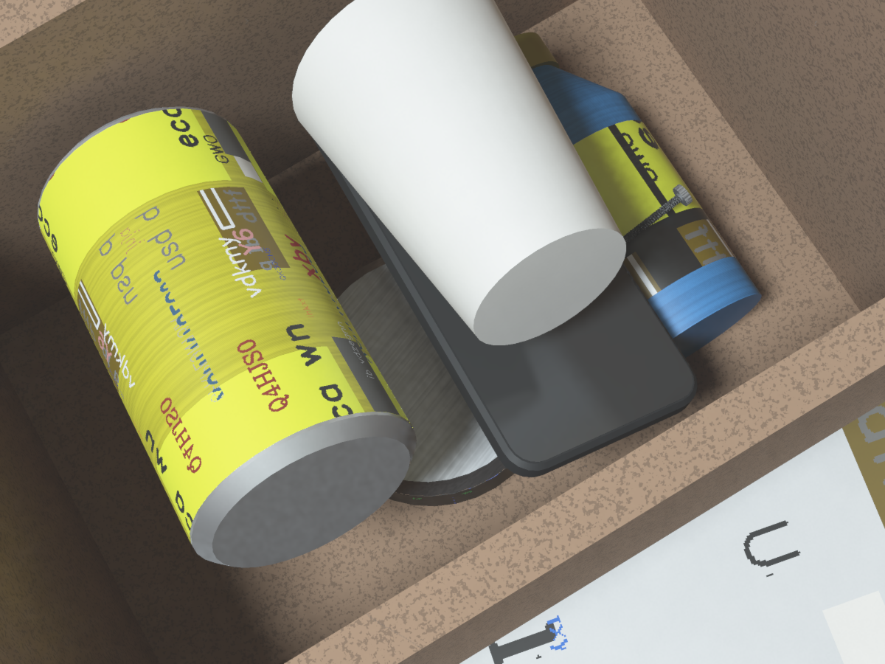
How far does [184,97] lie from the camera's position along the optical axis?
0.453m

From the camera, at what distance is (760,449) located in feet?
1.213

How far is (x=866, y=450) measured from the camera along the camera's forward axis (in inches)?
20.01

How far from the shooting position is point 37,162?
0.439 meters

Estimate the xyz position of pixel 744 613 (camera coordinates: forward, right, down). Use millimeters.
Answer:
(497, 103, 96)

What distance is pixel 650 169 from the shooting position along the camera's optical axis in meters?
0.481

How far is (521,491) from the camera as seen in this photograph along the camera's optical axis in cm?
50.9

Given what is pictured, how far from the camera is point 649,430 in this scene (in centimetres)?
51.1

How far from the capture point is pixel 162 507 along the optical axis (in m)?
0.514

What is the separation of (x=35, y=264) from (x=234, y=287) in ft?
0.468

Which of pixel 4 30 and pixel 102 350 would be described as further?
pixel 102 350

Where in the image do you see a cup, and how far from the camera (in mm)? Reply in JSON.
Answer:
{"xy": [461, 160], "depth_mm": 385}

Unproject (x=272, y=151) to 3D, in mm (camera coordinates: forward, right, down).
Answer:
(522, -61, -65)

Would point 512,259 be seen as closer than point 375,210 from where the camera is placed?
Yes

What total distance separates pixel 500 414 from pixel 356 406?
6.6 centimetres

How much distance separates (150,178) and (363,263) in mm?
142
